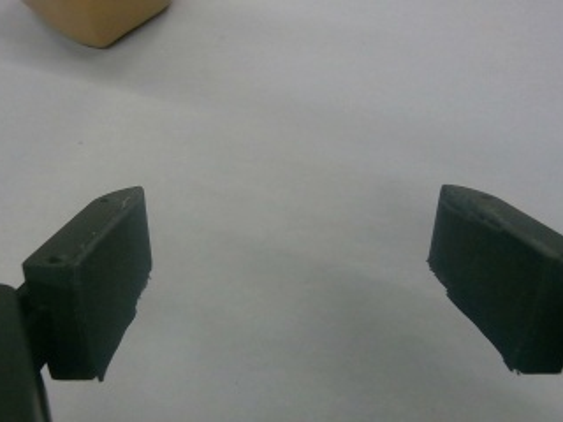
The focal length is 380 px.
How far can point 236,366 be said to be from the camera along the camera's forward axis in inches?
4.75

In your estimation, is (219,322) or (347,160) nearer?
(219,322)

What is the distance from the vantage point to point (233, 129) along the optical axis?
16.1cm

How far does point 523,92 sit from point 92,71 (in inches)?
7.70

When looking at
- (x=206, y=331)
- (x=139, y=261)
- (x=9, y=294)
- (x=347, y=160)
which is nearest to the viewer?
(x=9, y=294)

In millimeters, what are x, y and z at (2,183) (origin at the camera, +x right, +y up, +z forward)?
(-113, 11, 148)

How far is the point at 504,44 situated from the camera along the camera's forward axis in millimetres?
185

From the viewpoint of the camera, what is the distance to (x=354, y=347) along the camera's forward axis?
0.12m

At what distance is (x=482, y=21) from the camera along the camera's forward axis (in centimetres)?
19.2

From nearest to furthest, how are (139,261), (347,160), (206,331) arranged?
1. (139,261)
2. (206,331)
3. (347,160)

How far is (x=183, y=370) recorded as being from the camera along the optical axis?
0.12 meters

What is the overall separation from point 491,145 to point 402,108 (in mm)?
39

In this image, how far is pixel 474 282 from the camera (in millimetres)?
85

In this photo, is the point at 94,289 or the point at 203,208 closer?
the point at 94,289

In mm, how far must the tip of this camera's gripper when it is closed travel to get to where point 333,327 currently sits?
37

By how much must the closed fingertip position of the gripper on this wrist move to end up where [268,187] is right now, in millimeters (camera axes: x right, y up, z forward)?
(-9, 16, 37)

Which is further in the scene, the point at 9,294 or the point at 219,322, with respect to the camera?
the point at 219,322

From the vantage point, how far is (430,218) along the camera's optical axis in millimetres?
145

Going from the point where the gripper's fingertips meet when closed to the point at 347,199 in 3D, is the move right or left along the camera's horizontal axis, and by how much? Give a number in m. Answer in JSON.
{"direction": "right", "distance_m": 0.022}

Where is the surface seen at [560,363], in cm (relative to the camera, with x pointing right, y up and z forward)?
(5.3, -2.9, 7.5)

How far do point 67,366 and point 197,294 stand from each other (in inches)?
2.51

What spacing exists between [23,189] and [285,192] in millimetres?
105

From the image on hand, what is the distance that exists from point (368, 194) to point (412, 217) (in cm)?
1.8

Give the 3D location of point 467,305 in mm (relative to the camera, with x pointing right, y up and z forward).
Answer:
(42, -21, 88)

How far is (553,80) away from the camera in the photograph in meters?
0.17

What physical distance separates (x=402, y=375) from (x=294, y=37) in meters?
0.15

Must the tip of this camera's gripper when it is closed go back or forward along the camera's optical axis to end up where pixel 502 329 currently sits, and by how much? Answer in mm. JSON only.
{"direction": "back", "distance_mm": 34}
